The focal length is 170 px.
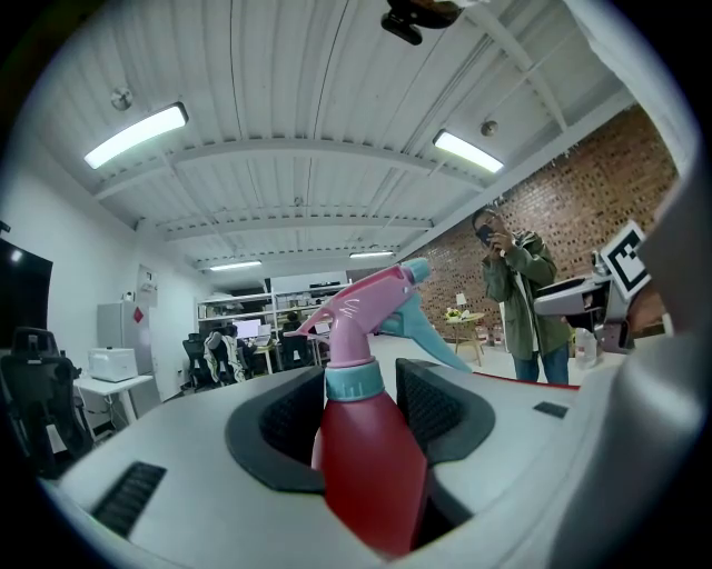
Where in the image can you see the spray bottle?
(373, 445)

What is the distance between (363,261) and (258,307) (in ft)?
9.833

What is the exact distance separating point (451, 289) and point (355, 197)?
8.319 ft

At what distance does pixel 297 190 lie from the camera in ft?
6.757

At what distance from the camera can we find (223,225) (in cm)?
219.6

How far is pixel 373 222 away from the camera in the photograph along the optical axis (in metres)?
3.093

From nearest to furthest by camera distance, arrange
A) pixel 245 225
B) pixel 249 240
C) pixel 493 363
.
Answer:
pixel 493 363 → pixel 245 225 → pixel 249 240

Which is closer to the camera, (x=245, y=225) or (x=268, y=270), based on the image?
(x=245, y=225)

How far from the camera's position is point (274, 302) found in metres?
3.352

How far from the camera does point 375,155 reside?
156.6 centimetres

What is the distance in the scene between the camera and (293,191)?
6.772 feet

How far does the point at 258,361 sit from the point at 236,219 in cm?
234.1

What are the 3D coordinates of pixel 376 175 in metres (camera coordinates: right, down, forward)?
(0.254, -1.445, 2.044)

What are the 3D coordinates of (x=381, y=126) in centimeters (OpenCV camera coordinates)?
(23.7, -159.0, 134.0)

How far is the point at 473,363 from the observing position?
1952 millimetres

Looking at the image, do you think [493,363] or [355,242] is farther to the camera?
[355,242]

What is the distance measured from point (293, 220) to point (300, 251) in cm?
139.0

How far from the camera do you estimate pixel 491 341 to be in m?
2.291
